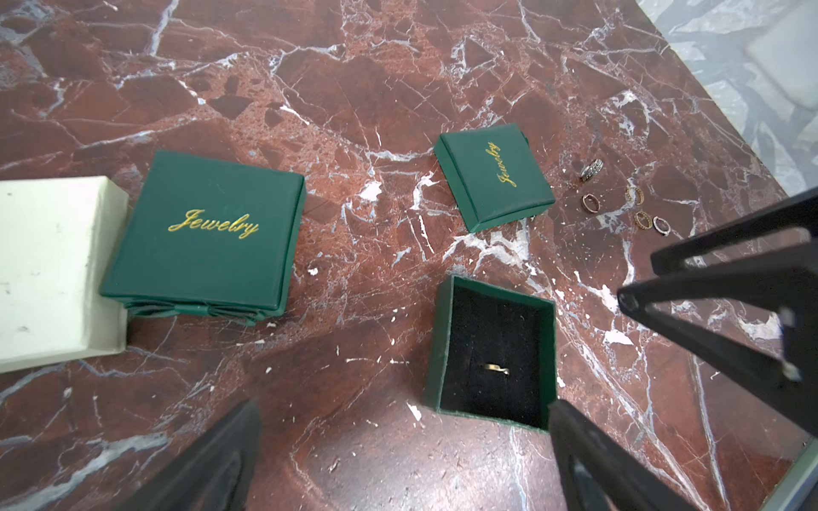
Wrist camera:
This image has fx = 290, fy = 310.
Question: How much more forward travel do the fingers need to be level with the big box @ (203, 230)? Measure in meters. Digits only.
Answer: 0.089

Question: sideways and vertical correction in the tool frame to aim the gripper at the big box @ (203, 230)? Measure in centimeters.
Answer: left 11.6, up 2.6

